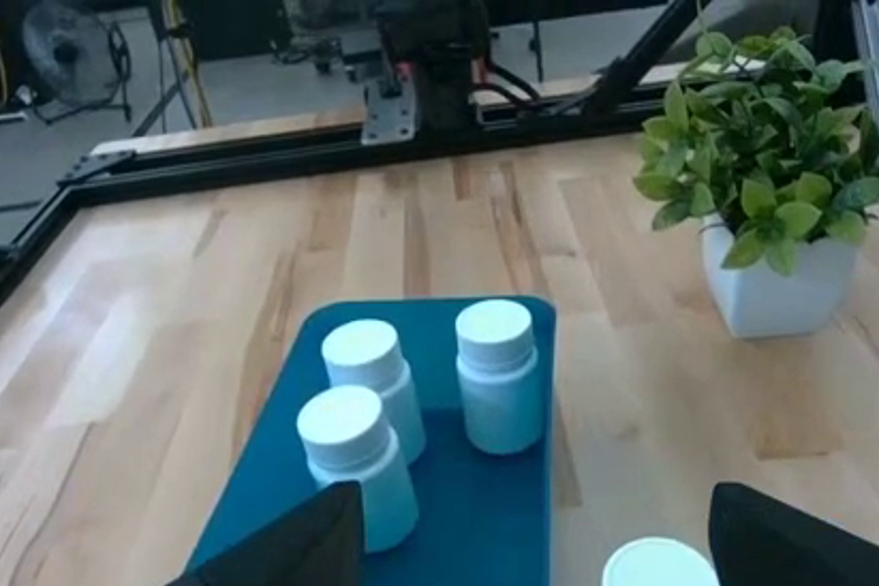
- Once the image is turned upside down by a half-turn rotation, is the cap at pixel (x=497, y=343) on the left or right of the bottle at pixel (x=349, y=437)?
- Left.
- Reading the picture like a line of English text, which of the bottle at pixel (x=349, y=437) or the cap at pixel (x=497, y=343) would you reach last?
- The cap.
